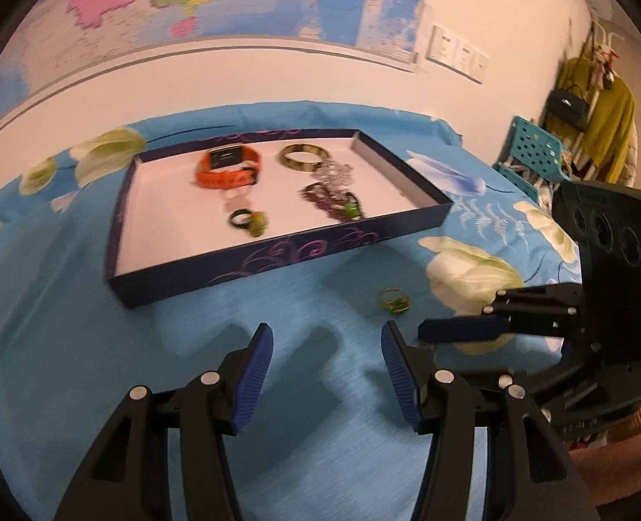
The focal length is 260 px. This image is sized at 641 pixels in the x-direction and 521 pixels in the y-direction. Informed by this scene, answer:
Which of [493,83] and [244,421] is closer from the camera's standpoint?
[244,421]

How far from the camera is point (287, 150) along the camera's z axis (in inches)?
11.86

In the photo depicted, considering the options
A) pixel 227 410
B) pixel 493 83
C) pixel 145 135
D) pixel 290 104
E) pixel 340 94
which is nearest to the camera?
pixel 227 410

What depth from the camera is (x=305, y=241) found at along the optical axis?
170mm

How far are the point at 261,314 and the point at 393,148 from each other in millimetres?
353

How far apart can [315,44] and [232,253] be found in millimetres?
367

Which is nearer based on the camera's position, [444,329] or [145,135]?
[444,329]

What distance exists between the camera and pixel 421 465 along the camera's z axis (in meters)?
0.099

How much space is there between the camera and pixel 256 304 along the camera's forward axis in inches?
6.22

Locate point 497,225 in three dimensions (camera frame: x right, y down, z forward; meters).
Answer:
(0.232, -0.047, 0.279)

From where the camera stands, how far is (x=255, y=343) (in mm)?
100

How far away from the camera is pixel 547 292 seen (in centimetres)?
12.9

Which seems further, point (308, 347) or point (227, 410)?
point (308, 347)

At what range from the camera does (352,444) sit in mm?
107

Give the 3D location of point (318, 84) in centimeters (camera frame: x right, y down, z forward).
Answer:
(-0.5, -29.1, 35.4)

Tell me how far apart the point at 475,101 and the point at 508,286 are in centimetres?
62.4

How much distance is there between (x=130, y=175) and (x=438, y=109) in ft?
2.074

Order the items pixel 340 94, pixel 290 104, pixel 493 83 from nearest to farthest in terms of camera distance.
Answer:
1. pixel 290 104
2. pixel 340 94
3. pixel 493 83

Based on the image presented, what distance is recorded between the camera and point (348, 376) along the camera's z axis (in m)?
0.135

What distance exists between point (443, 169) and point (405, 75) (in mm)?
230

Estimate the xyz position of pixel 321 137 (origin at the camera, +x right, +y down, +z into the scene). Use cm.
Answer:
(0.0, -16.4, 31.7)

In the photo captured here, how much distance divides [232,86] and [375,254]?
317mm

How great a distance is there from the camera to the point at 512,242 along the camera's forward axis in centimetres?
25.7
